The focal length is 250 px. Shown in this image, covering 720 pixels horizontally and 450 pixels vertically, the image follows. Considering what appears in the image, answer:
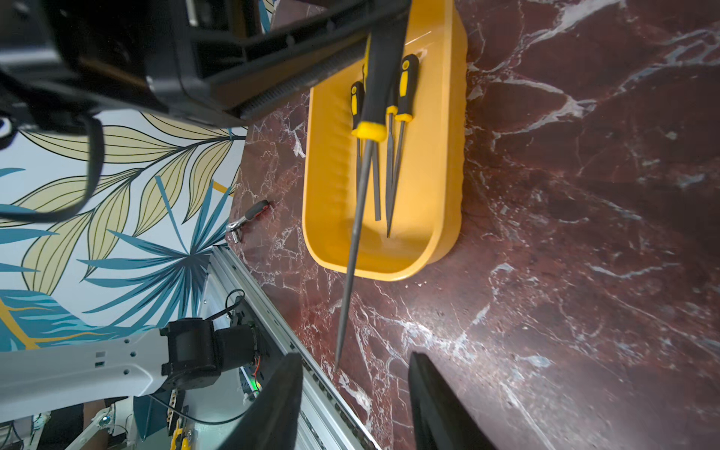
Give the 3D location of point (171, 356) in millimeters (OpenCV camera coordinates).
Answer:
(-239, 165, 331)

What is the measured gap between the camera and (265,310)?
1.496ft

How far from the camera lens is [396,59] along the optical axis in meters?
0.11

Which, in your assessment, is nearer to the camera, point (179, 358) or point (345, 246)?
point (345, 246)

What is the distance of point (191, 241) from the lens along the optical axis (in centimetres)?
63.5

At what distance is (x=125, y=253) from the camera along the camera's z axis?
55.2 cm

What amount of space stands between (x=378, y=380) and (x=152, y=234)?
1.913ft

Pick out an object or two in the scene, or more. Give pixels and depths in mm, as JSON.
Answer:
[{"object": "ratchet wrench", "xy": [248, 217], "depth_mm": 498}]

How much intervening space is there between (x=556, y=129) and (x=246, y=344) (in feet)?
1.58

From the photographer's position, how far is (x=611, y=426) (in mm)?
156

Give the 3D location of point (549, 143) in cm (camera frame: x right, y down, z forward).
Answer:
(14.5, -5.4, 18.8)

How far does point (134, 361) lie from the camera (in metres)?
0.30

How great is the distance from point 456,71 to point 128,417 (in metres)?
1.53

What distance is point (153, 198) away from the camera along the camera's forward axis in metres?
0.55

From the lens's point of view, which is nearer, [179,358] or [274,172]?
[179,358]

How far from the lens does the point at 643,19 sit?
6.26 inches

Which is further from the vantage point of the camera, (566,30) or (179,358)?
(179,358)

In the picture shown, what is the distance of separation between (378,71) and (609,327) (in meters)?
0.20
